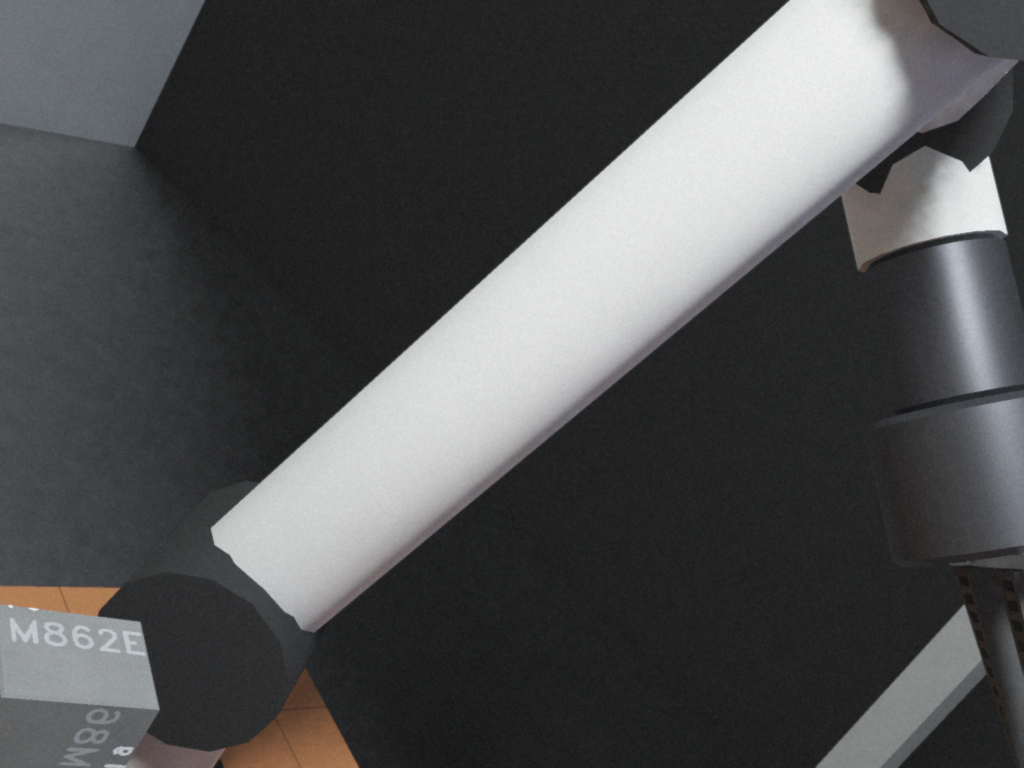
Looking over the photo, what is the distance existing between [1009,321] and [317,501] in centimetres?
26.7

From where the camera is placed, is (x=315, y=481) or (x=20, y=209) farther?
(x=20, y=209)

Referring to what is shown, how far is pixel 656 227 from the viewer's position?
0.366 metres

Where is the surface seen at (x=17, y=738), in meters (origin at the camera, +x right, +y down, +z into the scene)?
(-0.140, 0.101, 0.333)

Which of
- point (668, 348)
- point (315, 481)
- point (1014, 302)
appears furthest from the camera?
point (668, 348)

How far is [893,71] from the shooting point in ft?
1.121

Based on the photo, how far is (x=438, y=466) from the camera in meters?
0.403

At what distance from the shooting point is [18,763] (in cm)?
33.9

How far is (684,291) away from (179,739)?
25.1cm

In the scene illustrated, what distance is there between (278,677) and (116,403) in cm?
220.4

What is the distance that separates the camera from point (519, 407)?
39.2cm

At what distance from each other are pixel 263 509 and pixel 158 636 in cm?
5.9

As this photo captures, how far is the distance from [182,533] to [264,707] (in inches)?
2.95

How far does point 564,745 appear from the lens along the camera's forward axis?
7.757ft

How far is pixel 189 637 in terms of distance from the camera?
1.393ft

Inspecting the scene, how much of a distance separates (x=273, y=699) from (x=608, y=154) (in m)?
2.560

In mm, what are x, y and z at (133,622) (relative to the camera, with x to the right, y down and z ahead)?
(-120, 76, 372)

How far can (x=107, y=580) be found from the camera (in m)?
2.029

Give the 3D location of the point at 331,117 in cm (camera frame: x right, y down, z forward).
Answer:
(-51.2, -75.6, 332.6)

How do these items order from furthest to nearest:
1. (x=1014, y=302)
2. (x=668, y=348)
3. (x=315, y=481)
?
(x=668, y=348) > (x=1014, y=302) > (x=315, y=481)

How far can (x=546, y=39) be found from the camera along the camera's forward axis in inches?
116.38

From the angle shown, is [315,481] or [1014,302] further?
[1014,302]

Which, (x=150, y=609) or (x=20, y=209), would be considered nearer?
(x=150, y=609)
